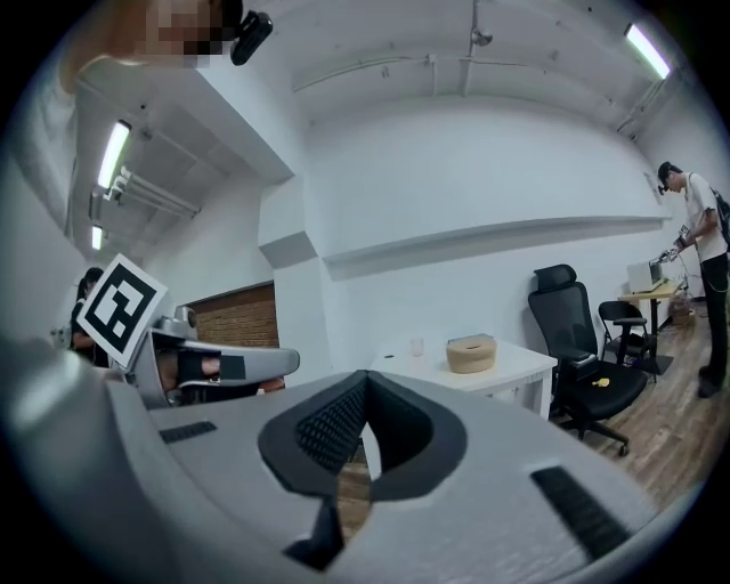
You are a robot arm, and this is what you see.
1. I'm trying to figure out if the spot at pixel [237, 246] or the spot at pixel [330, 284] is closer to the camera. Which? Answer in a sentence.
Between the spot at pixel [237, 246] and the spot at pixel [330, 284], the one that comes first in depth is the spot at pixel [330, 284].
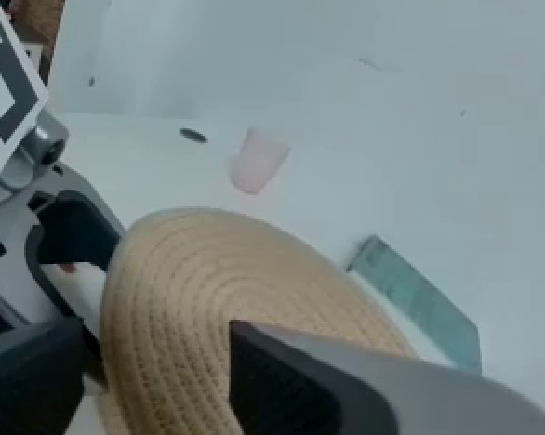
2. I'm trying to figure out if the spot at pixel [112, 164] or the spot at pixel [186, 145] is closer to the camera. Which? Answer in a sentence.
Between the spot at pixel [112, 164] and the spot at pixel [186, 145], the one that comes first in depth is the spot at pixel [112, 164].
